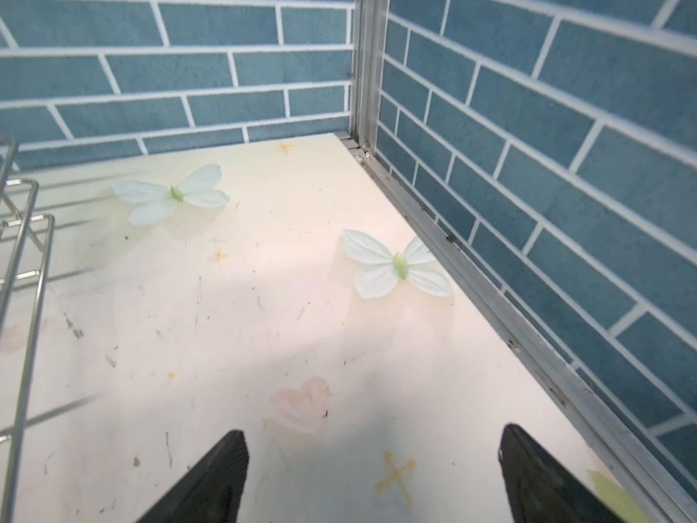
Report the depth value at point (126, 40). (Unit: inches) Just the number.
13.1
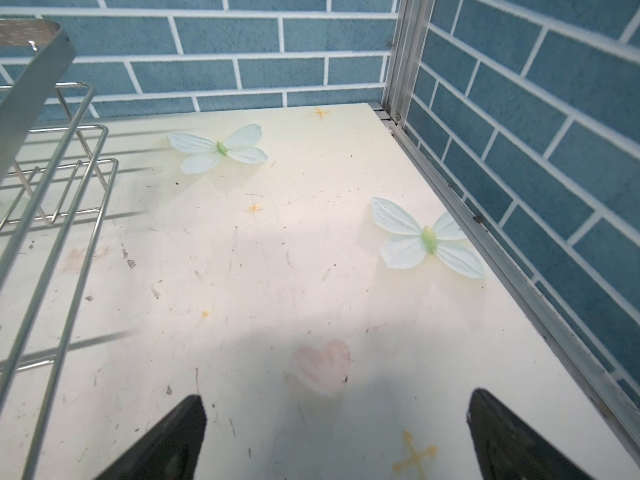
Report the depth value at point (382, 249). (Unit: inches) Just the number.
8.9
